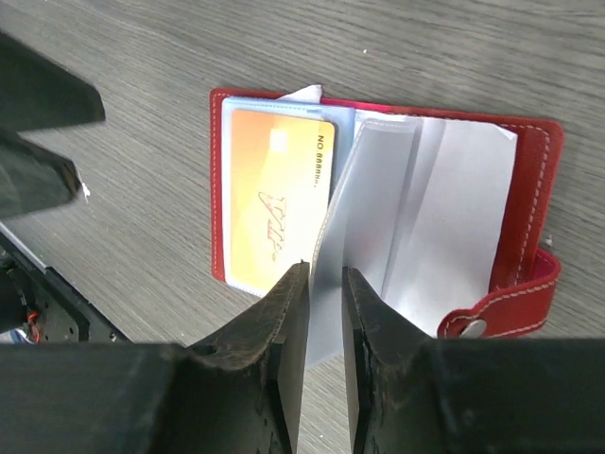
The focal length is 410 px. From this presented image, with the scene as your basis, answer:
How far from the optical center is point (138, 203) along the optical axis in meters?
0.274

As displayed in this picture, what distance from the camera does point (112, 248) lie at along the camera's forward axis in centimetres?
30.7

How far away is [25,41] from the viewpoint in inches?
12.10

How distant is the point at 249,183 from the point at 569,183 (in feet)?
0.427

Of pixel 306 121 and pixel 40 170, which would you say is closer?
pixel 40 170

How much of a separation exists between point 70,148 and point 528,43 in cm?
30.1

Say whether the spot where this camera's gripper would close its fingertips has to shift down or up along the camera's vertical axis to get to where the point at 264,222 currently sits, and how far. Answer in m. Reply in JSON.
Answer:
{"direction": "up", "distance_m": 0.019}

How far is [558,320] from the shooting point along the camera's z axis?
14.0 cm

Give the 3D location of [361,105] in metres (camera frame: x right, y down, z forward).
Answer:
(0.024, -0.049, 0.163)

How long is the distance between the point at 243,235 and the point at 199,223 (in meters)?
0.051

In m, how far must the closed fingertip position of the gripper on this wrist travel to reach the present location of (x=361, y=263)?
0.018

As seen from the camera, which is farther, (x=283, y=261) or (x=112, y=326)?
(x=112, y=326)

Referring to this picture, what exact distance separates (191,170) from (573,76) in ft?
0.614

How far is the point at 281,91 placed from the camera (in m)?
0.188

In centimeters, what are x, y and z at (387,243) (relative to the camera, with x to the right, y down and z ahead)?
(3.4, 0.7, 16.2)

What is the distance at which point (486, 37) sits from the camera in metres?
0.133

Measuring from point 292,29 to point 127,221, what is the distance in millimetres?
179

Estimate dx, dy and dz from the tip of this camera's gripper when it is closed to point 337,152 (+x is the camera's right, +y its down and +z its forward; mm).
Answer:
(7, -47, 15)

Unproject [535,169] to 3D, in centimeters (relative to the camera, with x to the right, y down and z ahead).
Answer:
(7.7, -1.9, 12.9)

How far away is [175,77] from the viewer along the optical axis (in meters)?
0.225

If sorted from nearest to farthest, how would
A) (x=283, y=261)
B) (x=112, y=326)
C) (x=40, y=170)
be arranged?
(x=40, y=170), (x=283, y=261), (x=112, y=326)

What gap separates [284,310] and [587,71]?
4.58 inches

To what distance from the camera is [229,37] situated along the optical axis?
19.8 centimetres

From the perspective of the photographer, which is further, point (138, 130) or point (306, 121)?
point (138, 130)

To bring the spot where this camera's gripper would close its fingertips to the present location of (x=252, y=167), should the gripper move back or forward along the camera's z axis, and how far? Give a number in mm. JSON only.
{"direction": "forward", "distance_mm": 40}

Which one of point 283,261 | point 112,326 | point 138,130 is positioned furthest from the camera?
point 112,326

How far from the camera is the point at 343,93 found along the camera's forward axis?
0.169 meters
